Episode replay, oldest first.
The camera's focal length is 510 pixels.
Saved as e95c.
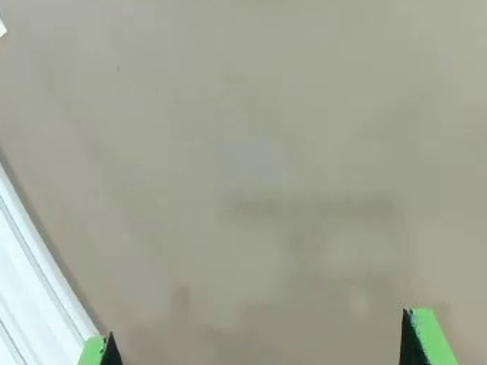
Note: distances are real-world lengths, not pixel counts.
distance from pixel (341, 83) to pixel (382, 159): 4.4 centimeters
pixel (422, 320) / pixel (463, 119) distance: 14.7 centimeters
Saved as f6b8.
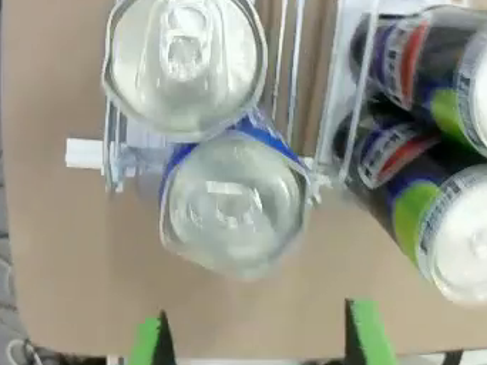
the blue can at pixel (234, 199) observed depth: 16.9 centimeters
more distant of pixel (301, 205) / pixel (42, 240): pixel (42, 240)
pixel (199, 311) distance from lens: 34.8 centimeters
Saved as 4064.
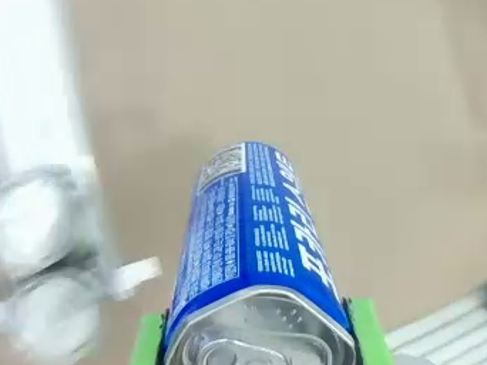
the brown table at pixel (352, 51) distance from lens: 47.5 centimeters
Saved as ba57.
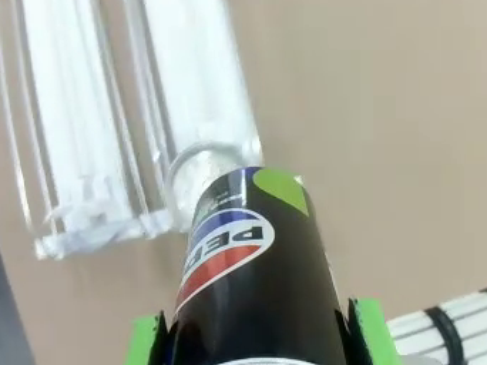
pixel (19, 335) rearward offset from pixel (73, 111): 95.3 centimeters
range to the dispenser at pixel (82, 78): 44.6 centimeters
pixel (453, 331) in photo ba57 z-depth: 59.0 centimeters
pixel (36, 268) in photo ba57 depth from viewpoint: 45.9 centimeters
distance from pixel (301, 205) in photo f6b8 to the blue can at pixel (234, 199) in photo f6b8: 2.3 centimeters
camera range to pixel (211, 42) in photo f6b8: 15.0 centimeters
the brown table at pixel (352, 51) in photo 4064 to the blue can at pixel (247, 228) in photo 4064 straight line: 36.2 centimeters
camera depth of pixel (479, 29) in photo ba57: 44.3 centimeters
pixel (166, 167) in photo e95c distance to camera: 25.7 centimeters
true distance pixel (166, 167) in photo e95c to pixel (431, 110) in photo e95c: 13.6 centimeters
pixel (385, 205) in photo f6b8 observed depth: 21.9 centimeters
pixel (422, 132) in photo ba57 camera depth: 44.9 centimeters
